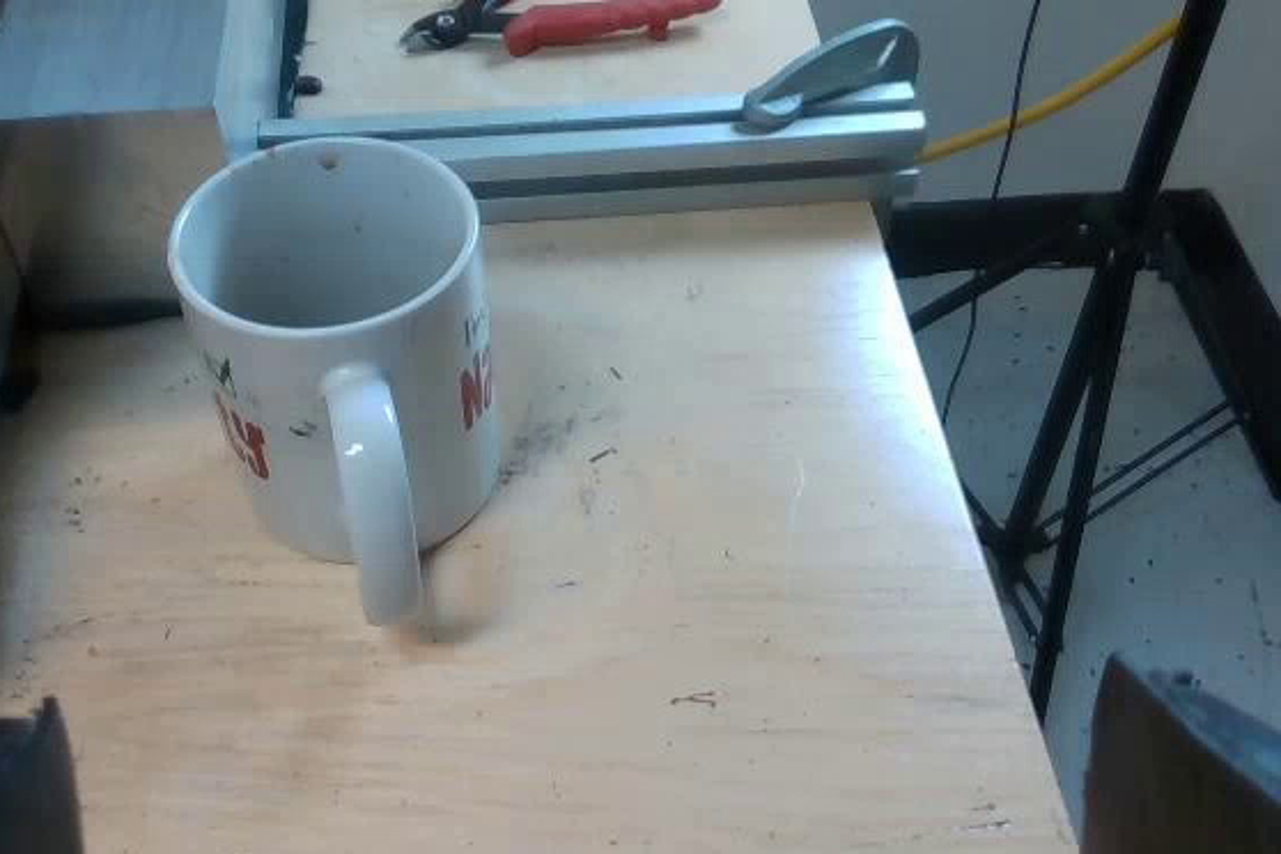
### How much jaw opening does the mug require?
3.1 inches

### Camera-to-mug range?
14.1 inches

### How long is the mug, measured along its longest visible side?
4.9 inches

